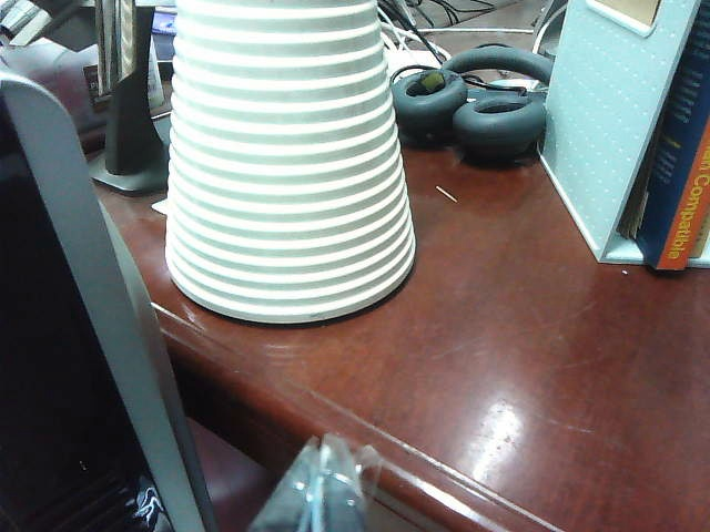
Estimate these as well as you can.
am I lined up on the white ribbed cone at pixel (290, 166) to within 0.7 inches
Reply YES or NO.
NO

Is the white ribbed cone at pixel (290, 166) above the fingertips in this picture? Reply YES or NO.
YES

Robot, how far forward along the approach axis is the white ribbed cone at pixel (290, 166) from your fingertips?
20.7 centimeters

